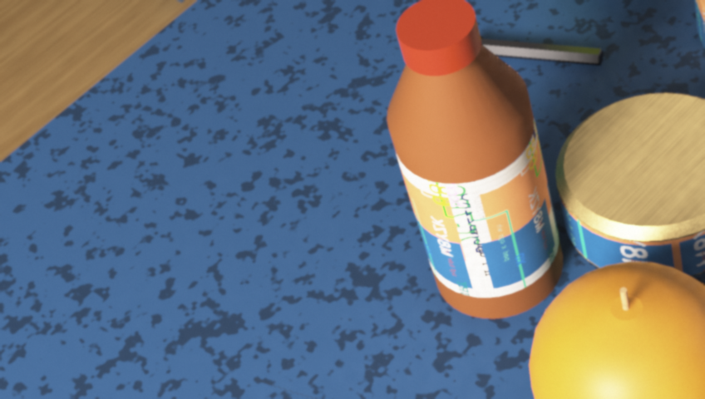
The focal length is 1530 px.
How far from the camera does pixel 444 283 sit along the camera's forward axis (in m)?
0.652

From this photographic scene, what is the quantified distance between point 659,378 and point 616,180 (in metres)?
0.128

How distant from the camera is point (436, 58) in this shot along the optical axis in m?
0.561

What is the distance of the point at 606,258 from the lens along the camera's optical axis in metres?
0.643

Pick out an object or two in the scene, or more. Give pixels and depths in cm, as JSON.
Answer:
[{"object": "bottle", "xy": [472, 165], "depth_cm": 58.4}]

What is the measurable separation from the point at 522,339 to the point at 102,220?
227 mm

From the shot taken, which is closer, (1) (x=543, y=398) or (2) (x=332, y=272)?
(1) (x=543, y=398)

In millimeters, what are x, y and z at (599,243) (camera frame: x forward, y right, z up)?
(638, 103, -19)

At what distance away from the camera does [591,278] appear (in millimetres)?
569

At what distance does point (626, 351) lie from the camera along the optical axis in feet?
1.770

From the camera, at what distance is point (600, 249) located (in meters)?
0.641

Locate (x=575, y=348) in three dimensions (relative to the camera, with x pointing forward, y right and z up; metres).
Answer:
(0.549, 0.080, -0.054)

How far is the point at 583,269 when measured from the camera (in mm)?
660

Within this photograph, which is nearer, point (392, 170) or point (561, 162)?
point (561, 162)

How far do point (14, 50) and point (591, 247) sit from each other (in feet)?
5.878

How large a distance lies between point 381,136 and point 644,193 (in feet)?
0.512

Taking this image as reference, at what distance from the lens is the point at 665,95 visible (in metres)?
0.669

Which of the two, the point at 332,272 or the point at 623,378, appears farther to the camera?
the point at 332,272
